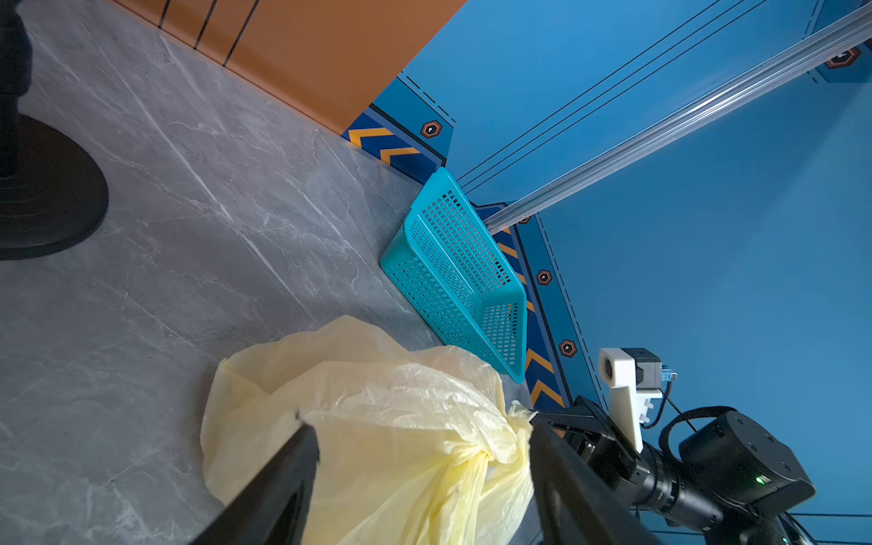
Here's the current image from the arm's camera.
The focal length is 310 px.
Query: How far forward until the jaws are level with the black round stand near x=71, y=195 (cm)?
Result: 18.7
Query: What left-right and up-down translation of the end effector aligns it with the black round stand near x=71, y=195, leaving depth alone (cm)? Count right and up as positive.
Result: -29.3, +2.5
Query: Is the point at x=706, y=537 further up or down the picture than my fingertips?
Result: down
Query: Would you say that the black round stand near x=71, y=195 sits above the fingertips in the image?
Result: yes
